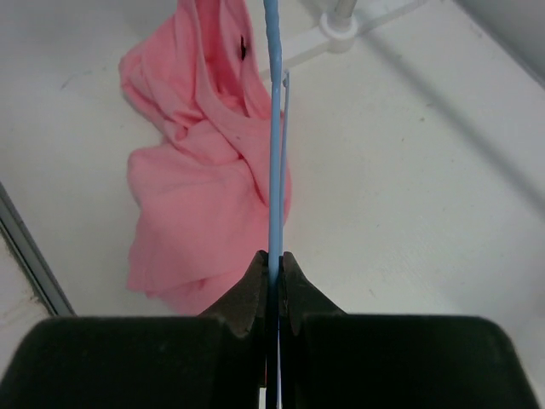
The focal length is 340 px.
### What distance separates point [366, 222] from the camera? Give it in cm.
About 40.9 centimeters.

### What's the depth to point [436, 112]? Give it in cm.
About 46.9 centimeters.

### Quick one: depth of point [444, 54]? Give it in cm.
About 50.4 centimeters.

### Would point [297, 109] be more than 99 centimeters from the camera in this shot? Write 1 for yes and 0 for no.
0

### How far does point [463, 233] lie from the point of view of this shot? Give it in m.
About 0.418 meters.

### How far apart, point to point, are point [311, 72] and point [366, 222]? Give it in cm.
About 22.4 centimeters.

